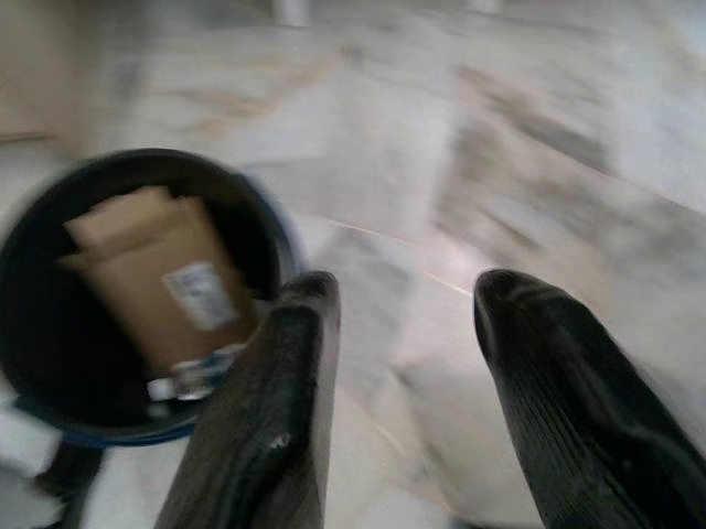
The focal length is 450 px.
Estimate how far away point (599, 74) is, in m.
0.90
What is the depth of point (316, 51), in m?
0.87
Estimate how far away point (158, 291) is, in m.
0.56
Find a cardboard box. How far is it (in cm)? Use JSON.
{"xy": [152, 259], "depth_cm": 54.0}
